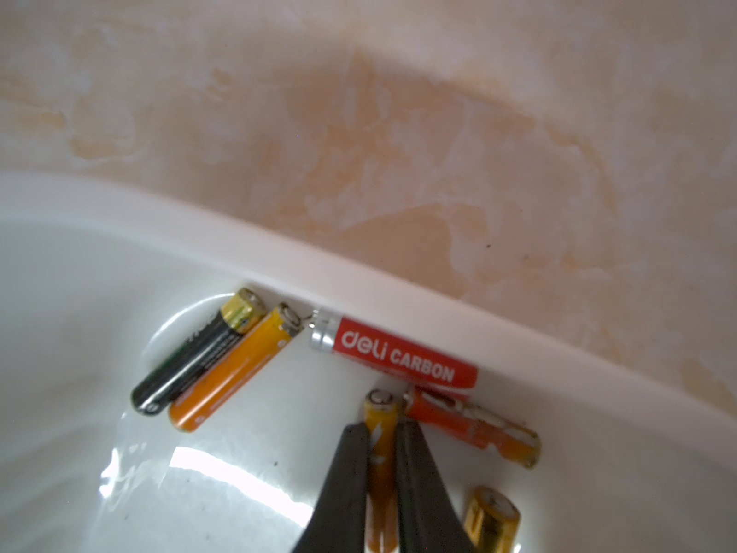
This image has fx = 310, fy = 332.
Prompt: Please, the length of the orange battery at (230, 369)? Report lengths in cm. Digits only.
Response: 4.0

Prompt: Please report the distance between the lens and the yellow battery at (381, 402). Report lengths in cm. Digits only.
Response: 9.1

Prompt: In this picture, how far from the camera is the black-and-gold battery at (197, 354)? Report lengths in cm. Digits only.
Response: 8.7

Prompt: camera to the red battery at (402, 357) distance pls
Report lengths in cm. Digits only.
Response: 8.6

